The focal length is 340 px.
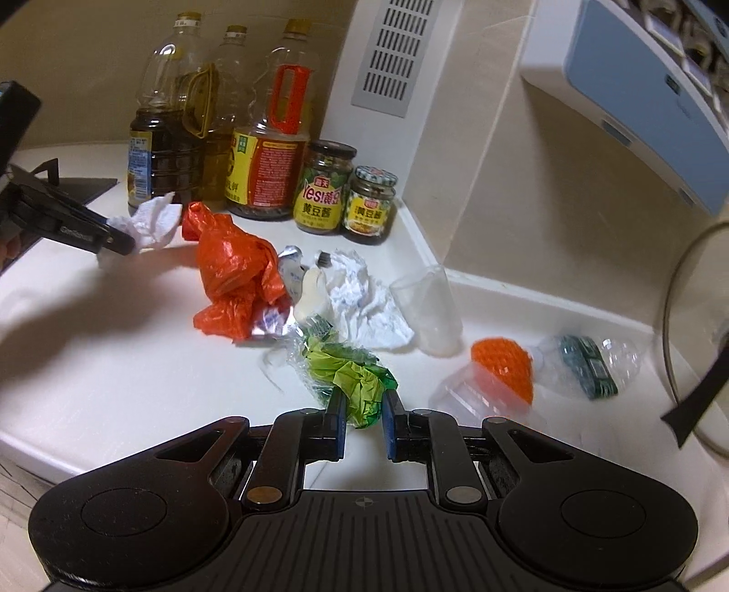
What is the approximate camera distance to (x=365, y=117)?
1.427 ft

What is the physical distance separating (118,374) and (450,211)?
0.328 m

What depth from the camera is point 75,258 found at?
290 mm

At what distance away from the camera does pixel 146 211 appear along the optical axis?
261 mm

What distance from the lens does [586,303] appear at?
37.5cm

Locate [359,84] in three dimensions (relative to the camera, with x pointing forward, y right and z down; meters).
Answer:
(0.404, 0.001, -0.321)

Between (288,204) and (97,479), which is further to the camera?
(288,204)

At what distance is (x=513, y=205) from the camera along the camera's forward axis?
0.966 ft

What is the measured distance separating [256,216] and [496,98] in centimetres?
34.1

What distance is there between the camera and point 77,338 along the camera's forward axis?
212mm

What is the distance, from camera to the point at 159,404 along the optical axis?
19.6cm

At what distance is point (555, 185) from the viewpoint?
0.923ft

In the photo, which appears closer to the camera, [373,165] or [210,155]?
[210,155]

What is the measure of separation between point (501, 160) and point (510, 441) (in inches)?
10.76

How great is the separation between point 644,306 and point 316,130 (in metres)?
0.565

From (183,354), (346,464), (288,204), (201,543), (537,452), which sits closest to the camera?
(201,543)

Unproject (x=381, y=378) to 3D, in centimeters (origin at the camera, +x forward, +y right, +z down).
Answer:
(14.3, 0.9, 2.8)

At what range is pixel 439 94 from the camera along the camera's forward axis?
394mm

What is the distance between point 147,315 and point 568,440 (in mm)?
393

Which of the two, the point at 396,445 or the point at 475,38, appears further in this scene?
the point at 475,38

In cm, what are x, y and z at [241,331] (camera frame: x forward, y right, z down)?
(25.7, -9.2, 1.4)

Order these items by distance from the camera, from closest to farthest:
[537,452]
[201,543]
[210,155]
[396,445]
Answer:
[201,543]
[537,452]
[396,445]
[210,155]

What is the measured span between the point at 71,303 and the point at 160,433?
17.8 centimetres
